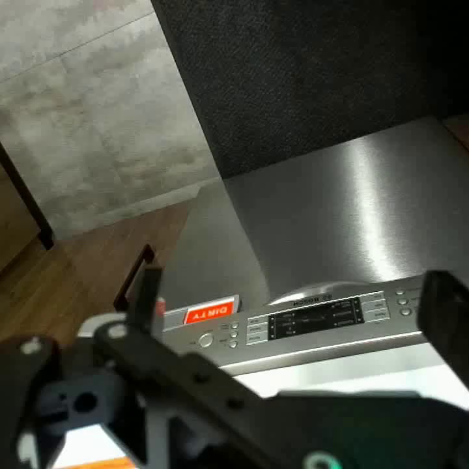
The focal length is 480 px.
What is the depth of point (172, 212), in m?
1.297
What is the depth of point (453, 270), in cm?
59.1
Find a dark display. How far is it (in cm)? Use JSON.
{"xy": [335, 314], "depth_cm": 59.8}
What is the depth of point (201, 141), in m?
1.357
